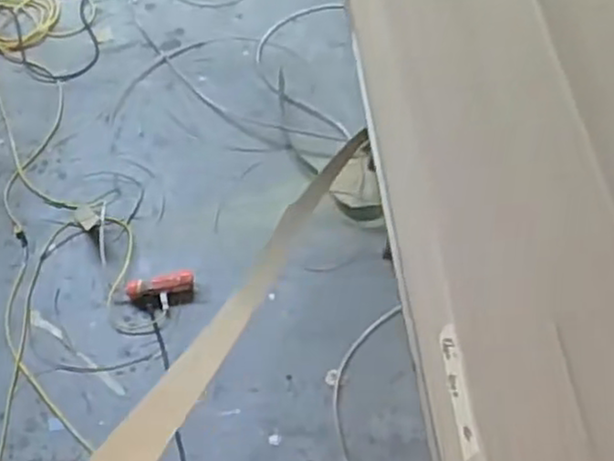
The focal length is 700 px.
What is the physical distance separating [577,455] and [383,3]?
0.775m

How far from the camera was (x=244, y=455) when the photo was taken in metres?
1.474

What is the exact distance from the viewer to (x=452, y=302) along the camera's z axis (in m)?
0.927

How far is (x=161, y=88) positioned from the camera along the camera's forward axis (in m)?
1.980

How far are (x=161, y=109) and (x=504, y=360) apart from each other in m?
1.346

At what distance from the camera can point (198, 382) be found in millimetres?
714

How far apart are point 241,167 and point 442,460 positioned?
3.777 feet

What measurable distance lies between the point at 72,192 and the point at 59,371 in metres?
0.502

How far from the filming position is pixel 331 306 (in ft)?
5.445

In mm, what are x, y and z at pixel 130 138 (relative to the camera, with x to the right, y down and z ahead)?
(-488, -251, 1879)

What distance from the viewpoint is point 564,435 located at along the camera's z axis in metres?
0.848

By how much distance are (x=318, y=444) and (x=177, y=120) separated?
0.953 metres

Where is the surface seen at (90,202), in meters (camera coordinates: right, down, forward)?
(-0.565, -0.074, 1.752)

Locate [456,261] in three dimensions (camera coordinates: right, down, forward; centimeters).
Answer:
(17.9, 4.3, 94.1)

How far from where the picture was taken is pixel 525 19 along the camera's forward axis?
3.968 feet

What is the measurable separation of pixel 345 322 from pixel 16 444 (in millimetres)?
792

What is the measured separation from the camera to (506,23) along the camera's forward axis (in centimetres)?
121.5

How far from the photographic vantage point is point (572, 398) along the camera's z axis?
863 mm
